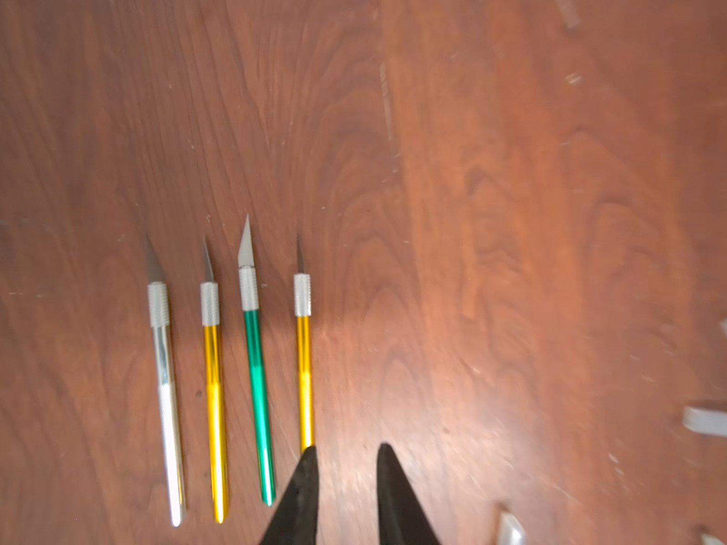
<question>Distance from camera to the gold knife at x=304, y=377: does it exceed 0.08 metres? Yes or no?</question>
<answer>yes</answer>
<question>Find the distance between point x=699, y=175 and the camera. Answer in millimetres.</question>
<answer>187 millimetres</answer>
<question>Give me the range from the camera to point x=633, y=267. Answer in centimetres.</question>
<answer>18.4 centimetres</answer>
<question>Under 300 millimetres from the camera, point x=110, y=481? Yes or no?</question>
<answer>yes</answer>
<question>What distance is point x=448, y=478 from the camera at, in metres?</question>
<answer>0.172 metres</answer>
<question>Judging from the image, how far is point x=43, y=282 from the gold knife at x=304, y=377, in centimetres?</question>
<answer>14.5 centimetres</answer>
